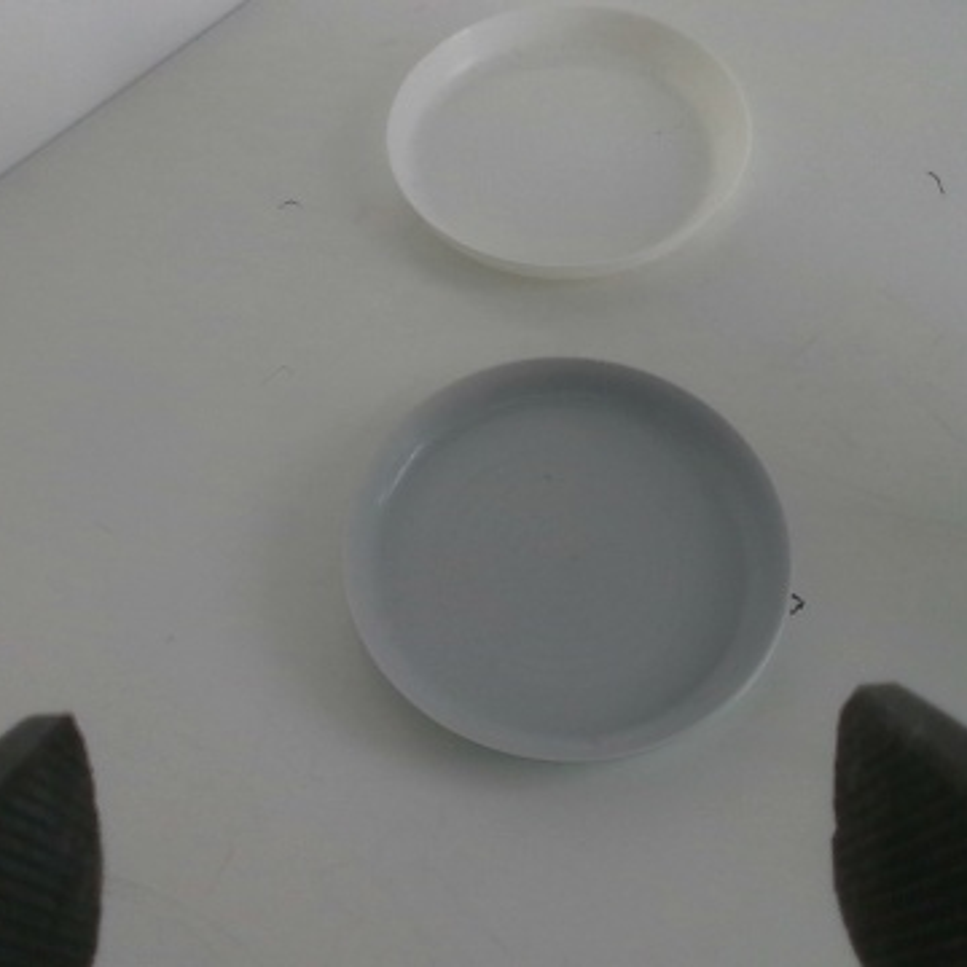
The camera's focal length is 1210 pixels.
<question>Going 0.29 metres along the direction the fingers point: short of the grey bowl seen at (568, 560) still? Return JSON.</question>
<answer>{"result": true}</answer>
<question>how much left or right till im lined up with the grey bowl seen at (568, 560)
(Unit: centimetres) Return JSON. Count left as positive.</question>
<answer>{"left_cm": -5.4}</answer>
